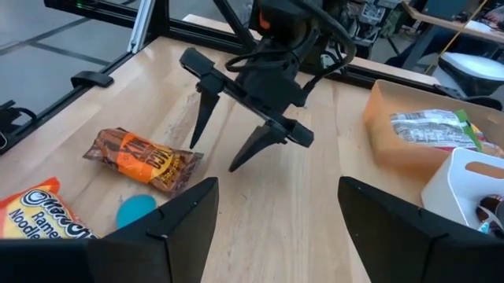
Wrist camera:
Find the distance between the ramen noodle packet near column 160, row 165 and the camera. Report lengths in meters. 0.305 meters
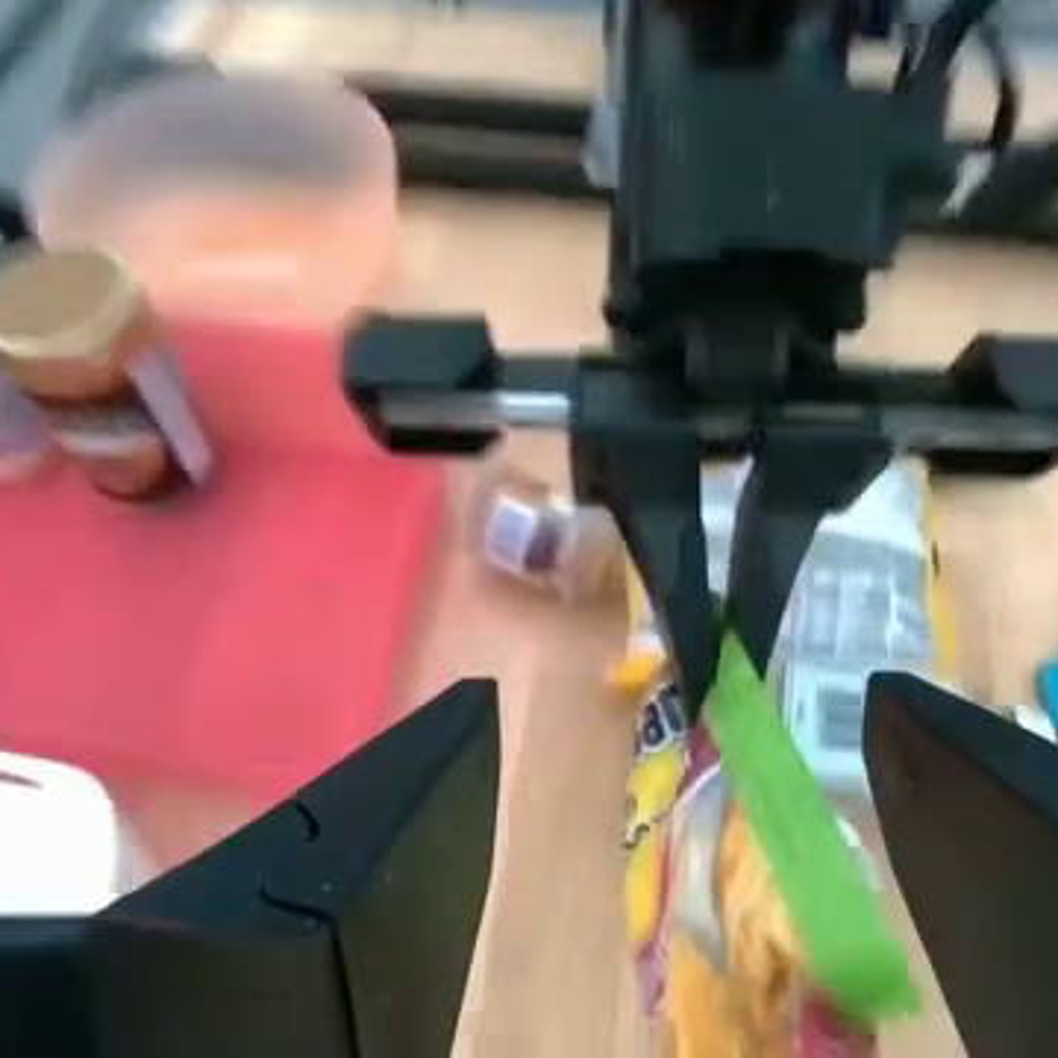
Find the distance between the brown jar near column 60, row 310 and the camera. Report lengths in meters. 0.346 meters
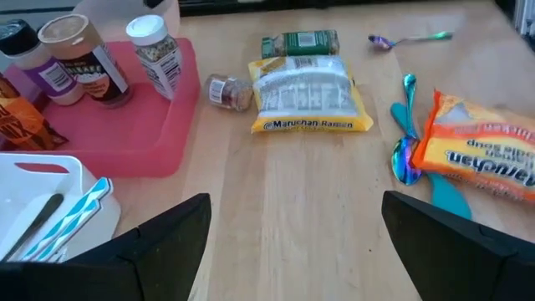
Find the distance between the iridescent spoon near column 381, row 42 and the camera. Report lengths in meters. 0.406 meters
